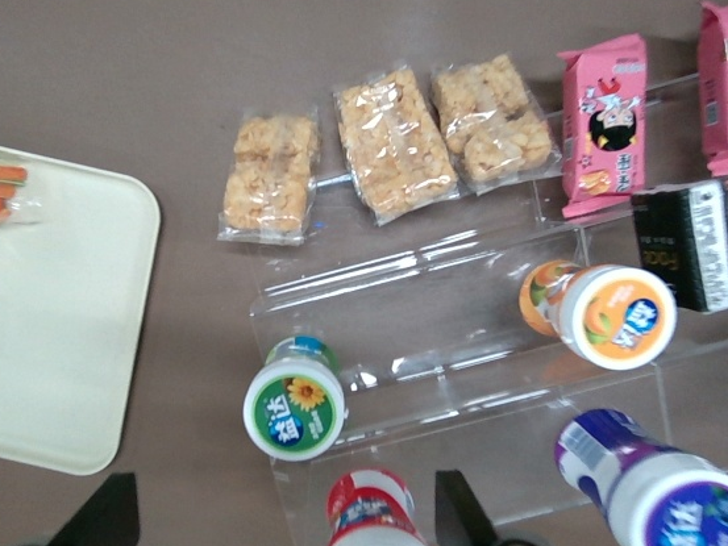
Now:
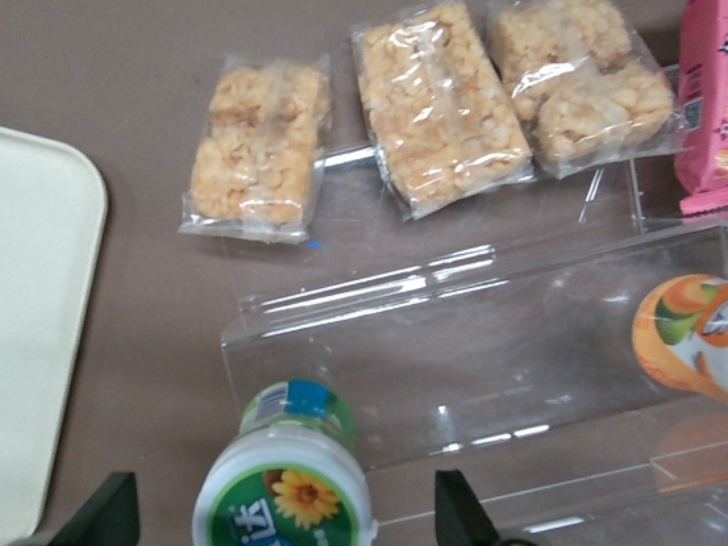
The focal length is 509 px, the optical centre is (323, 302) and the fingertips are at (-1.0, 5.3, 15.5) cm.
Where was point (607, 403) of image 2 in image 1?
[505, 347]
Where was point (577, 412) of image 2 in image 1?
[486, 353]
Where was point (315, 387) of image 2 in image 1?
[312, 340]
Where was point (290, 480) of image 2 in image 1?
[297, 383]
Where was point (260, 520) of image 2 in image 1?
[281, 406]
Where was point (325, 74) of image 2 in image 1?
[315, 120]
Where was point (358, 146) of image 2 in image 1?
[340, 173]
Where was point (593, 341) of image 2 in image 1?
[496, 306]
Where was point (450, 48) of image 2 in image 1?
[402, 103]
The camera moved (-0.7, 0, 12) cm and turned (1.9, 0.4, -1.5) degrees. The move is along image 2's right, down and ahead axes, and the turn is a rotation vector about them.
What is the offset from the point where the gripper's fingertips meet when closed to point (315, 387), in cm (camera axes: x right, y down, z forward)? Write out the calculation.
In image 1: (312, 340)
Lens distortion: small
With the camera's turn undone = (312, 340) rotated by (-1.9, -0.4, 1.5) degrees = (307, 357)
Disparity in y = 357 − 387 = -30 px
Pixels from centre = 357 − 302 = 55 px
Depth = (focal length × move down − pixels from centre × move ahead) ÷ disparity = (509 × 0 − 55 × 12) ÷ (-30) = (0 − 660) ÷ (-30) = -660 ÷ (-30) = 22.0 cm
Right of the camera = (x − centre x) × depth ÷ focal length = (315 − 323) × 22.0 ÷ 509 = -0.3 cm
Down from the camera = (y − centre y) × depth ÷ focal length = (387 − 302) × 22.0 ÷ 509 = 3.7 cm
From the fingertips = (right, down, depth) − fingertips = (-0.3, 3.7, 22.0) − (-1.0, 5.3, 15.5) = (0.7, -1.6, 6.5) cm
Between the fingers? no
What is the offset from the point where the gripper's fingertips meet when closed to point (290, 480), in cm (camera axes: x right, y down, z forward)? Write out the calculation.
In image 1: (297, 383)
Lens distortion: small
With the camera's turn undone = (297, 383) rotated by (-1.9, -0.4, 1.5) degrees = (291, 400)
Disparity in y = 400 − 480 = -80 px
Pixels from centre = 400 − 302 = 98 px
Depth = (focal length × move down − pixels from centre × move ahead) ÷ disparity = (509 × 0 − 98 × 12) ÷ (-80) = (0 − 1176) ÷ (-80) = -1176 ÷ (-80) = 14.7 cm
Right of the camera = (x − centre x) × depth ÷ focal length = (290 − 323) × 14.7 ÷ 509 = -1.0 cm
Down from the camera = (y − centre y) × depth ÷ focal length = (480 − 302) × 14.7 ÷ 509 = 5.1 cm
From the fingertips = (right, down, depth) − fingertips = (-1.0, 5.1, 14.7) − (-1.0, 5.3, 15.5) = (0.0, -0.2, -0.8) cm
Between the fingers? yes
